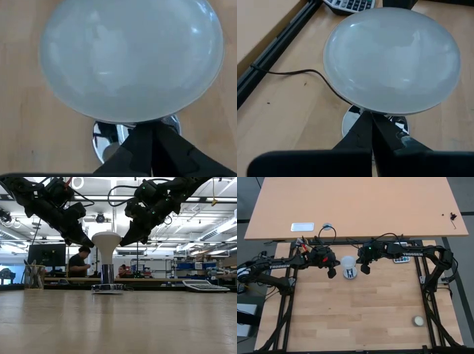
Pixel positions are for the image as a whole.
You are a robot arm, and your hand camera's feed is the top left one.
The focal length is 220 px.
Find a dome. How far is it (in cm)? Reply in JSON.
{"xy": [131, 44], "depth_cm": 9.9}
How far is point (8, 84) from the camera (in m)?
0.307
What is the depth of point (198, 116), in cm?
26.4
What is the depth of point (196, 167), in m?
0.061
